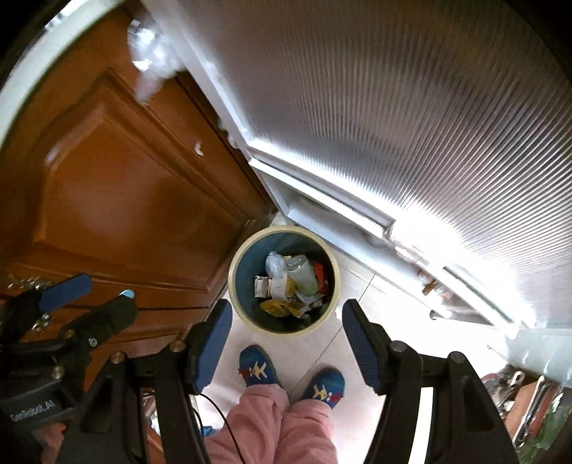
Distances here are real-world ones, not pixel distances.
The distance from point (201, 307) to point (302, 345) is 0.331 meters.
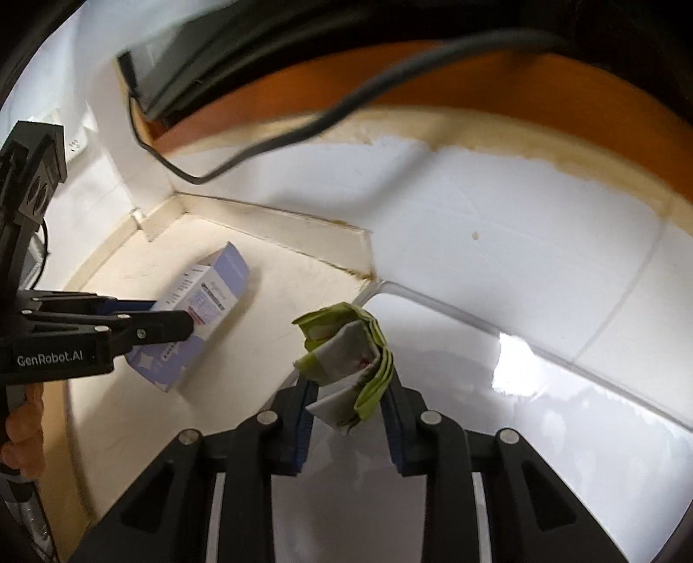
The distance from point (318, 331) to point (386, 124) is 0.096 meters.
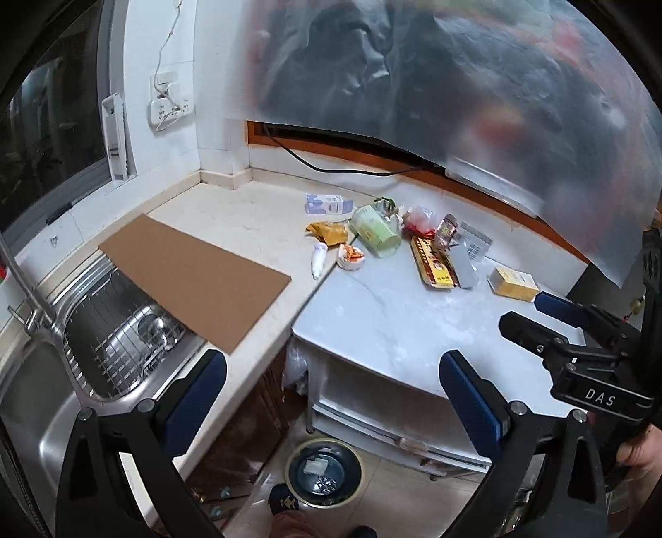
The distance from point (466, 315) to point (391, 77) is 0.475 meters.
